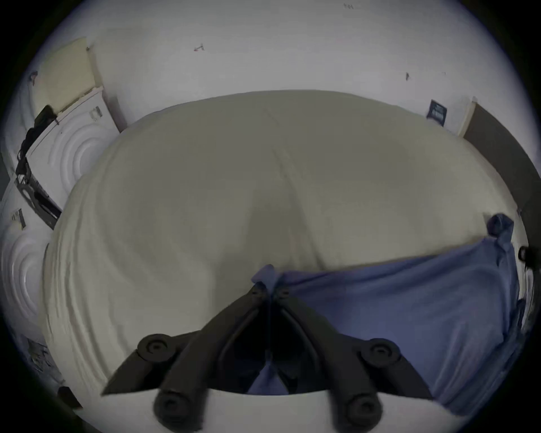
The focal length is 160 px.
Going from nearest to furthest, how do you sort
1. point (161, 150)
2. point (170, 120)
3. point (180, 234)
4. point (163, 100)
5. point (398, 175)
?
point (180, 234) < point (398, 175) < point (161, 150) < point (170, 120) < point (163, 100)

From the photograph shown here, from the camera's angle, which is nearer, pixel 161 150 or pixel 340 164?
pixel 340 164

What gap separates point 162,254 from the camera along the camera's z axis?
0.141m

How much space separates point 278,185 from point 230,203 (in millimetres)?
58

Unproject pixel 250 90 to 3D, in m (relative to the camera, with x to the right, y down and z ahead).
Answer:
(-0.093, -0.579, 0.574)

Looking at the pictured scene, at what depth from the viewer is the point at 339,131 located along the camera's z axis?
0.854 ft

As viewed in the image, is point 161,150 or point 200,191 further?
point 161,150

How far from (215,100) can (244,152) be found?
1.622 feet

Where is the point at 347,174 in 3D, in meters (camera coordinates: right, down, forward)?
(0.100, -0.055, 0.187)

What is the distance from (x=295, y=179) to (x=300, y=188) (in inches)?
0.59

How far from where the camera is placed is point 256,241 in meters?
0.144

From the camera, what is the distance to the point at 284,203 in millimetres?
166

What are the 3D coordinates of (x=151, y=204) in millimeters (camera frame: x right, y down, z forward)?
(-167, -17, 183)

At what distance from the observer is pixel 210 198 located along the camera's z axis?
17.8 centimetres

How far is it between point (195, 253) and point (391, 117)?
62.0 centimetres

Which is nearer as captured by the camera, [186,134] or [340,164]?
[340,164]

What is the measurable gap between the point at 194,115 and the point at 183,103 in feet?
1.273

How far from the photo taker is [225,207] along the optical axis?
0.554 feet

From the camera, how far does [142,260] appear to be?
0.448ft

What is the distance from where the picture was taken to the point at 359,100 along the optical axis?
44.5 cm

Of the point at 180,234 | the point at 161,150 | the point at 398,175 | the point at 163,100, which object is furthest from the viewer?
the point at 163,100

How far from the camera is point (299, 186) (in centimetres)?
17.8

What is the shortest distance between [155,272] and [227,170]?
0.154 m
